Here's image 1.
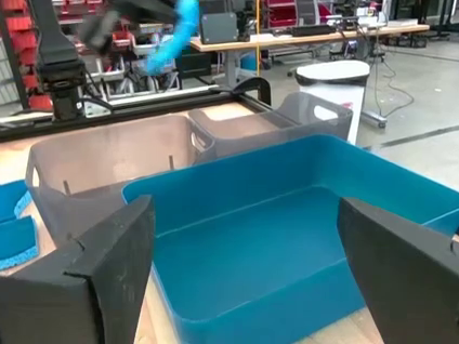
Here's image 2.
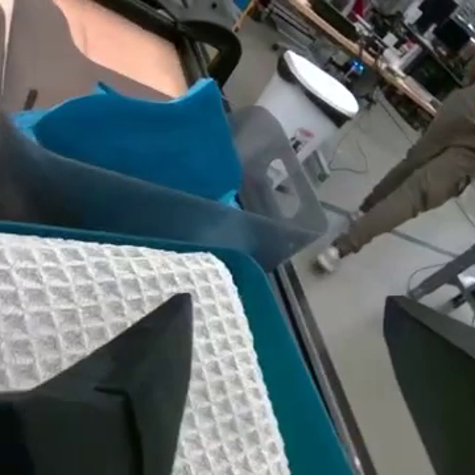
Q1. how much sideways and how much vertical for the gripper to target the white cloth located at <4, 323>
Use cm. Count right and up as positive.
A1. (-8, +0)

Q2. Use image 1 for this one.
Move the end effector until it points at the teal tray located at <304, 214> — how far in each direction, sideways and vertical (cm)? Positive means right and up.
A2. (+9, -15)

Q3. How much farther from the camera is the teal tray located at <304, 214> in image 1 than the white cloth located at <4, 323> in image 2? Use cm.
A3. 28

